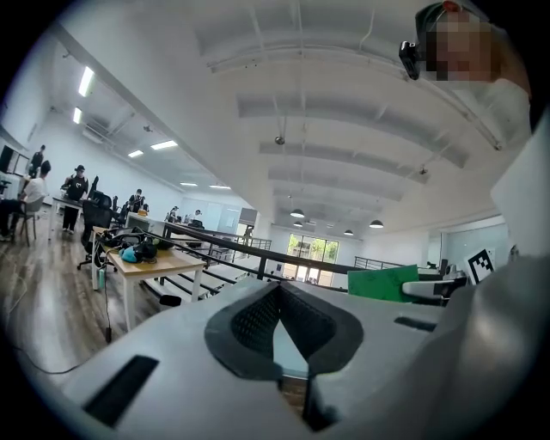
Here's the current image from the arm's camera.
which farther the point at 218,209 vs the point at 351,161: The point at 218,209
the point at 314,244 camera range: 23.3 ft
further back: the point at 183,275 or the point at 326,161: The point at 326,161
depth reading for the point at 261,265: 4.1 ft
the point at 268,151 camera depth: 12.3 ft
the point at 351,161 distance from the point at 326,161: 2.5 ft
